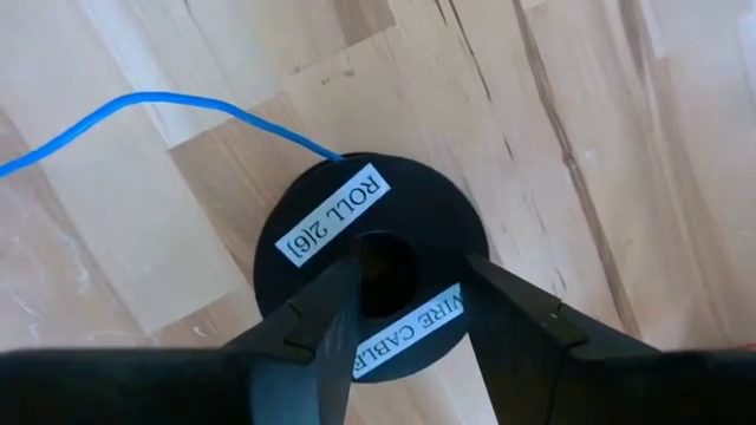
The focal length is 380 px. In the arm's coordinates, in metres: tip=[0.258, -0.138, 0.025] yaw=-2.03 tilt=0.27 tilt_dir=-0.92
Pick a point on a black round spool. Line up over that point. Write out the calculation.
Black round spool: pixel (421, 217)
Where the gripper would land: (411, 270)
Error right in the image: about 0.002 m
Error up in the image: about 0.016 m
Image right, in the arm's axes = (cos(yaw), sin(yaw)) = (cos(-2.03), sin(-2.03)) = (-0.443, -0.896)
Image up, in the arm's axes = (-sin(yaw), cos(yaw)) = (0.896, -0.443)
Move = error right * image right + error up * image up = 0.002 * (-0.443, -0.896) + 0.016 * (0.896, -0.443) = (0.013, -0.009) m
Target = tip + move = (0.258, -0.138) + (0.013, -0.009) = (0.271, -0.147) m
Length of the move = sqrt(0.013^2 + (-0.009)^2) = 0.016 m
Lined up before the move (within 0.02 m)? 0.016 < 0.02, so yes
